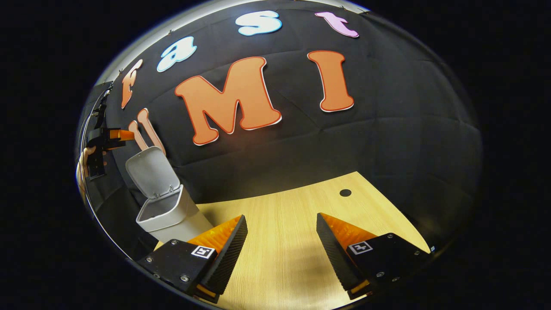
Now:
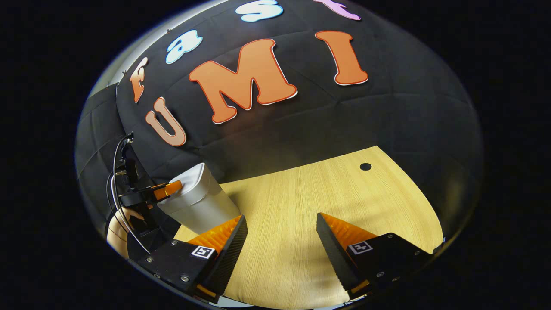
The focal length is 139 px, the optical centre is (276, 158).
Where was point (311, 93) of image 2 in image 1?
[295, 119]
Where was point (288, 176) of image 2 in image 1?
[267, 201]
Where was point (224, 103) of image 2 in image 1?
[207, 124]
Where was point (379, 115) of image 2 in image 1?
[361, 140]
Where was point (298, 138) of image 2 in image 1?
[279, 164]
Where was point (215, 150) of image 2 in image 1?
[195, 170]
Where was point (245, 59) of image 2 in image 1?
[233, 78]
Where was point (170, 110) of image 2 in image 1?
[152, 123]
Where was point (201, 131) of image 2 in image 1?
[181, 151]
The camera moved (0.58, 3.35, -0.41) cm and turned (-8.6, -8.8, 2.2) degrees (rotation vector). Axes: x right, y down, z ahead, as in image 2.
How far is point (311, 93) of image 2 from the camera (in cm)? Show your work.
In image 1: (295, 119)
Lens distortion: too large to triangulate
Depth ≈ 43.8 cm
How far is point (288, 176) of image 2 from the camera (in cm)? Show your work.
In image 1: (267, 201)
Lens distortion: too large to triangulate
Depth ≈ 64.0 cm
